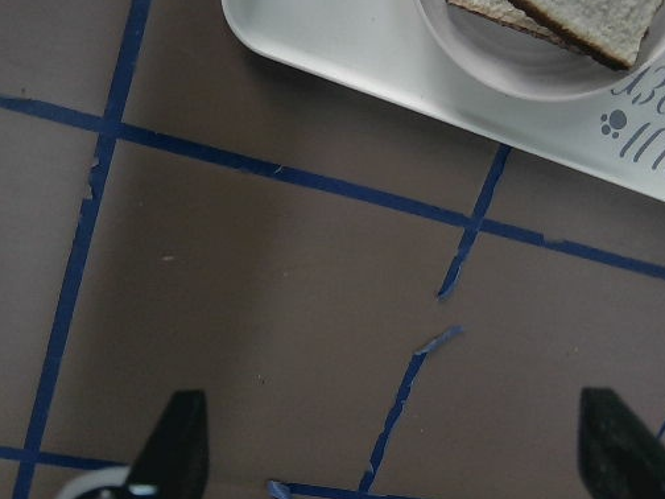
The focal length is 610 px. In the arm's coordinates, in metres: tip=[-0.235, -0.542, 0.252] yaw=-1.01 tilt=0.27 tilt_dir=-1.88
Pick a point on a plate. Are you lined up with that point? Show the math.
Plate: at (519, 65)
Going straight down, the gripper lands at: (290, 157)
Gap right in the picture ≈ 0.149 m
Gap up in the picture ≈ 0.057 m
Picture right, in the arm's axes = (cos(yaw), sin(yaw)) = (cos(-1.01), sin(-1.01)) = (0.532, -0.847)
Picture up, in the arm's axes = (-sin(yaw), cos(yaw)) = (0.847, 0.532)
Move = gap right * picture right + gap up * picture up = 0.149 * (0.532, -0.847) + 0.057 * (0.847, 0.532) = (0.128, -0.096) m
Goal = tip + move = (-0.235, -0.542) + (0.128, -0.096) = (-0.107, -0.638) m
Distance to move = sqrt(0.128^2 + (-0.096)^2) = 0.160 m
Lined up (within 0.02 m)? 0.160 >= 0.02, so no
